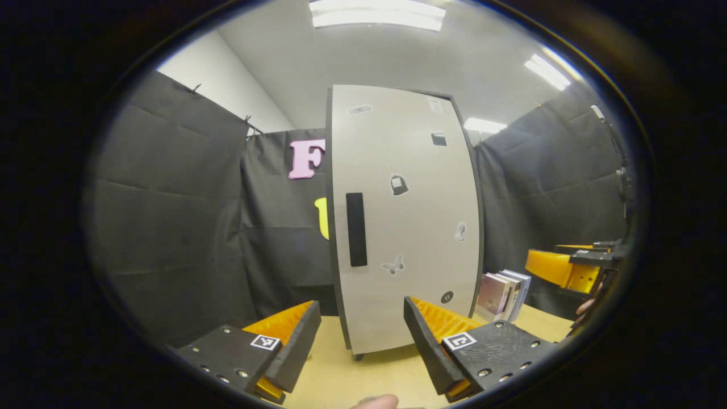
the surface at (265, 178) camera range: 115.5cm
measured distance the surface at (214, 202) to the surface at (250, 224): 30.4cm
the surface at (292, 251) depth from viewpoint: 105.7cm
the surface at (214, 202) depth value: 84.6cm
